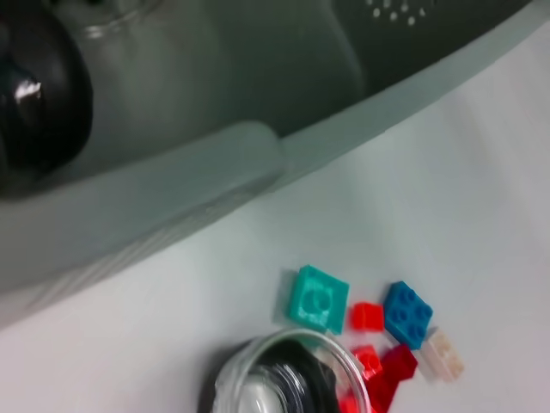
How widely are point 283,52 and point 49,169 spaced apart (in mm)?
190

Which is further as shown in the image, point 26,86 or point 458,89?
point 458,89

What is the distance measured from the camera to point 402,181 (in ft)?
1.26

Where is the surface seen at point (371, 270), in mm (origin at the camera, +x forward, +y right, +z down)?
(343, 67, 39)

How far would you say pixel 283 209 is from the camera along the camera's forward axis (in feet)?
1.05

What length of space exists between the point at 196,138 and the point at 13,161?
11.3cm

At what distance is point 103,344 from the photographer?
0.24 m

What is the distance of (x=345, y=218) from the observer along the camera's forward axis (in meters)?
0.34

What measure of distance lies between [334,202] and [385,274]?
0.06m

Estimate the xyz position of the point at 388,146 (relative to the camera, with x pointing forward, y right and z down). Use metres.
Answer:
(0.388, 0.088, -0.047)

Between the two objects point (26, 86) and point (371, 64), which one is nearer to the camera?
point (26, 86)

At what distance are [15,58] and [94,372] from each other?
13.8 centimetres

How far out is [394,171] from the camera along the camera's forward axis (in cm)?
38.4

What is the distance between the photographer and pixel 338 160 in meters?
0.36

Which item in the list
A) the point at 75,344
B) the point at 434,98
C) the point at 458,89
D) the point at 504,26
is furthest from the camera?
the point at 458,89

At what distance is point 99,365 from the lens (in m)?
0.24

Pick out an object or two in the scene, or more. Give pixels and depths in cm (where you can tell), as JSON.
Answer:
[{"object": "storage bin", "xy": [198, 181]}, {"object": "bricks", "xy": [318, 297], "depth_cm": 30.1}]

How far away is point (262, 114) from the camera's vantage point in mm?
330
